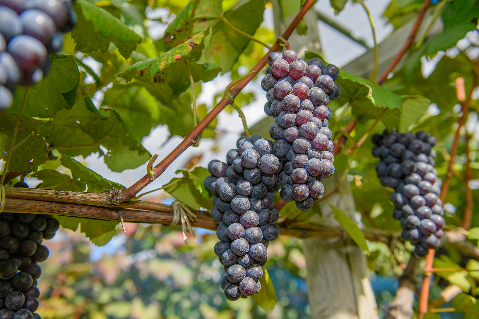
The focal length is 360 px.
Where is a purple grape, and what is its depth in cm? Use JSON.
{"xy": [27, 51], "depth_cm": 18.9}
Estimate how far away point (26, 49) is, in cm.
18.9
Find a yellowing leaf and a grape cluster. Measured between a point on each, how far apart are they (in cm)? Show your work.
Yellowing leaf: pixel (266, 293), depth ≈ 41.0 cm
Grape cluster: pixel (244, 213), depth ≈ 30.5 cm
Offset across the image ≈ 11.0 cm
Depth offset = 41.0 - 30.5 = 10.5 cm
Distance = √(offset across the image² + depth offset²) = √(11.0² + 10.5²) = 15.2 cm
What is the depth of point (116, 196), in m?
0.305
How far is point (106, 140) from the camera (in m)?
0.413
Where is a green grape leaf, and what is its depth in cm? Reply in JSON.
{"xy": [94, 135], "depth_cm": 41.2}
